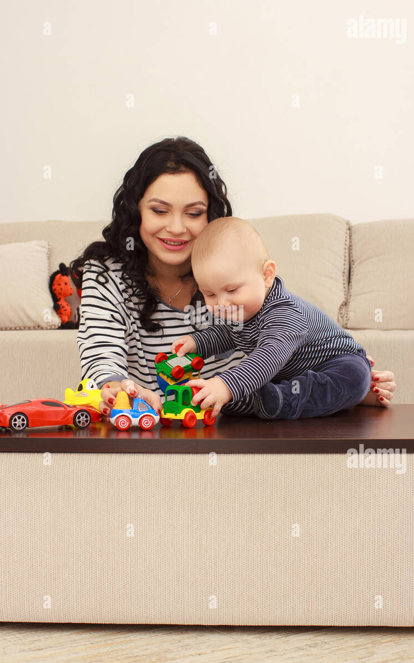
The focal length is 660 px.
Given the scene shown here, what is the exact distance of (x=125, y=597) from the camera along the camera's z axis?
3.18 feet

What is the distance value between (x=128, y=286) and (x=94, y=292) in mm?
73

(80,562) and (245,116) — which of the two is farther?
(245,116)

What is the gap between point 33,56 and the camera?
2.91 metres

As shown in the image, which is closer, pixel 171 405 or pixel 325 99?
pixel 171 405

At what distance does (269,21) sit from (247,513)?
2.41 m

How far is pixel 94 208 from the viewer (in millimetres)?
2909

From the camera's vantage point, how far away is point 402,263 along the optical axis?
237 centimetres

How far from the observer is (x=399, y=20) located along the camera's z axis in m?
2.72

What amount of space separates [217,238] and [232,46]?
1948 millimetres

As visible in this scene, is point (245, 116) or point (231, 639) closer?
point (231, 639)

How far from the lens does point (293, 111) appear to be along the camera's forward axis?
9.13 ft

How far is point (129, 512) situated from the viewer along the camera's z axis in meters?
0.96

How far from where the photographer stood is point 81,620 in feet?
3.20

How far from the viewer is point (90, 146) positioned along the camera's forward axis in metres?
2.89

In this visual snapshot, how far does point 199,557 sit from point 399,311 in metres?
1.55

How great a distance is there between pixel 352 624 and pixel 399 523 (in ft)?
0.55

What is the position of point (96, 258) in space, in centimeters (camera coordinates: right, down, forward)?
(-24, -16, 141)

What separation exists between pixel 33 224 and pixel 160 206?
59.1 inches

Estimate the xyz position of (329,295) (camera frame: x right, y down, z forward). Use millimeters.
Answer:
(442, -132, 2371)

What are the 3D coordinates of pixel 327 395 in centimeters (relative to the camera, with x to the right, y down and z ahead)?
(21, 11, 116)
